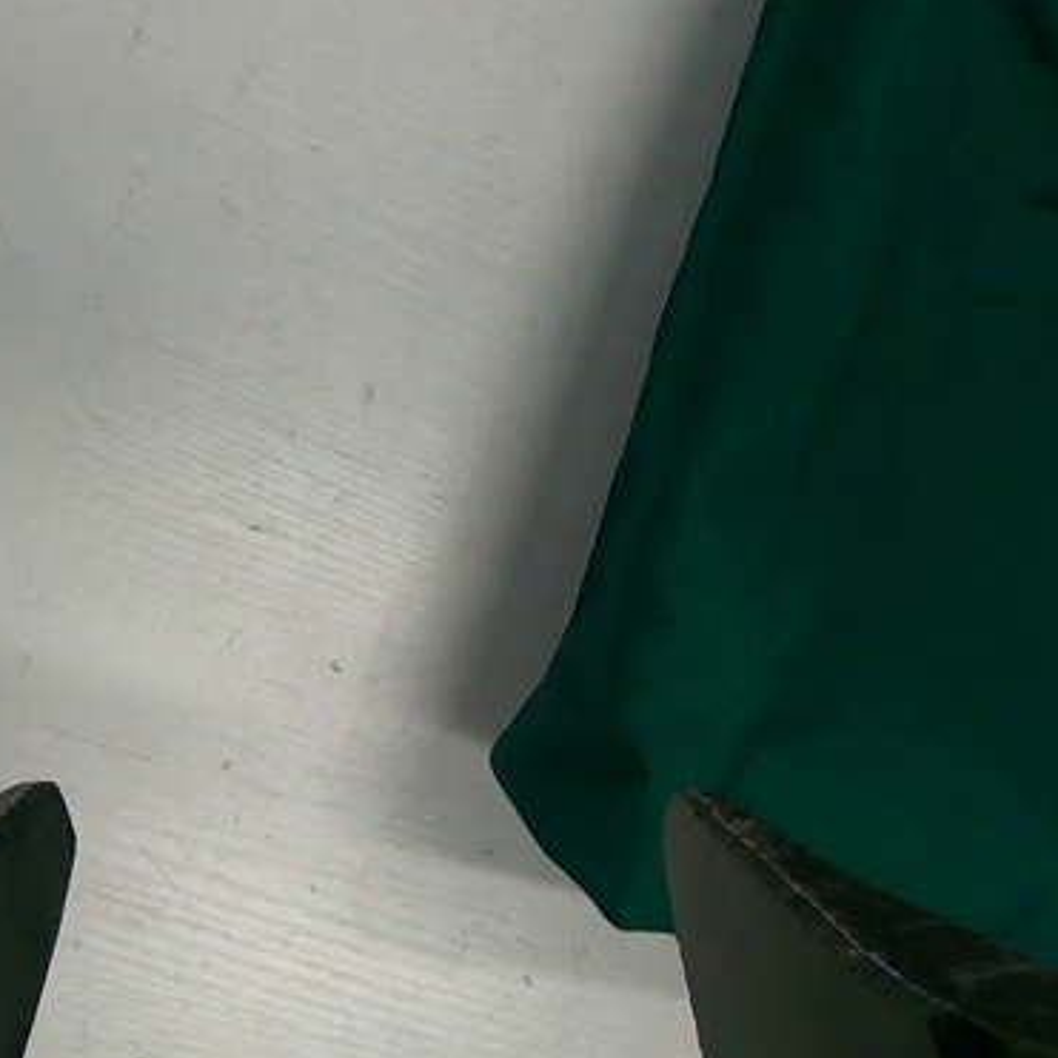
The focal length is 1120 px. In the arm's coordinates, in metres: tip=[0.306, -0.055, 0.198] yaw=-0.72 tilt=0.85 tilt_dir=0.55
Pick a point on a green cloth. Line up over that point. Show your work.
Green cloth: pixel (959, 586)
Going straight down, the gripper lands at: (188, 697)
Gap right in the picture ≈ 0.229 m
Gap up in the picture ≈ 0.033 m
Picture right, in the arm's axes = (cos(yaw), sin(yaw)) = (cos(-0.72), sin(-0.72)) = (0.752, -0.659)
Picture up, in the arm's axes = (-sin(yaw), cos(yaw)) = (0.659, 0.752)
Move = gap right · picture right + gap up · picture up = 0.229 · (0.752, -0.659) + 0.033 · (0.659, 0.752) = (0.194, -0.126) m
Target = tip + move = (0.306, -0.055) + (0.194, -0.126) = (0.500, -0.181) m
Distance to move = √(0.194² + (-0.126)²) = 0.231 m
Lined up before moving (within 0.02 m)? 0.231 ≥ 0.02, so no
